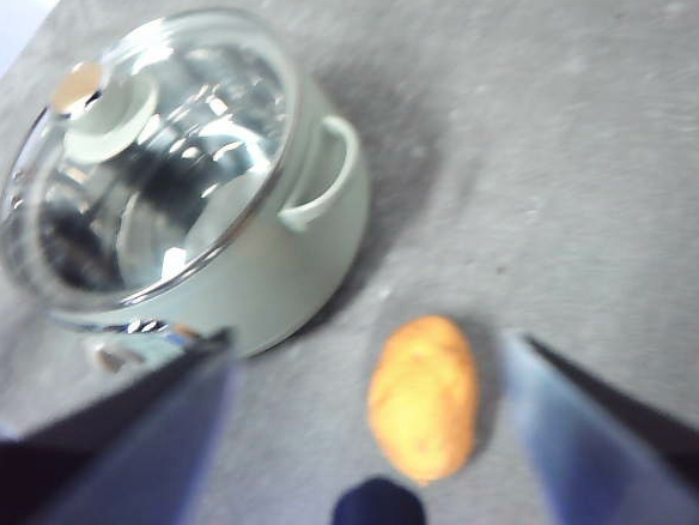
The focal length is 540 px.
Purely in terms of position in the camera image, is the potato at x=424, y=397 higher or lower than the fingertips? In the camera image, the potato at x=424, y=397 appears lower than the fingertips.
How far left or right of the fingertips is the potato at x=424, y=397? Should be 1.2 inches to the right.
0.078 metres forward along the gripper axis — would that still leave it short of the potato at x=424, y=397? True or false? True.
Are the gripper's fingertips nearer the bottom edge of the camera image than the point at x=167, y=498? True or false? False.
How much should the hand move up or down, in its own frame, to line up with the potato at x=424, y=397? Move 4.9 inches down.
